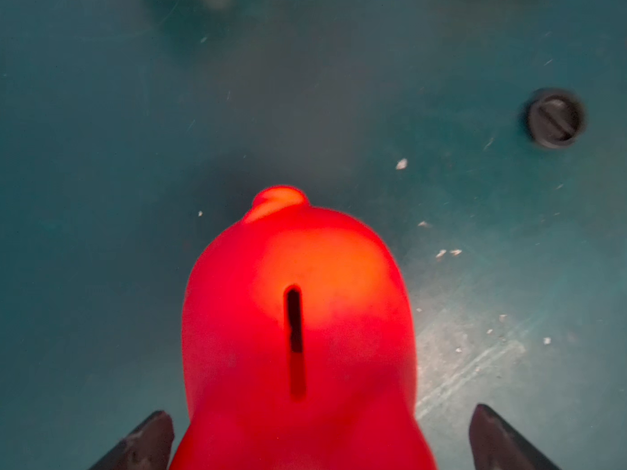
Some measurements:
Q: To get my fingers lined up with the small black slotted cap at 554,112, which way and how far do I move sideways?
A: 0.150 m to the right.
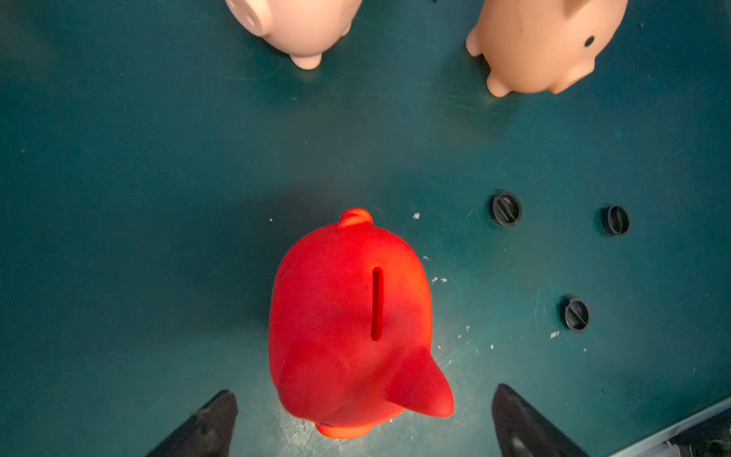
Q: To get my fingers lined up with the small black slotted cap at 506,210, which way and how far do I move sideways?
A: 0.148 m to the right.
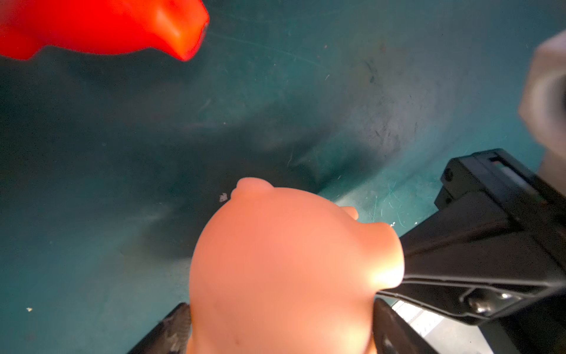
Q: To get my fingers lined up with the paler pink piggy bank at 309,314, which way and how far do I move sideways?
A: 0.011 m to the right.
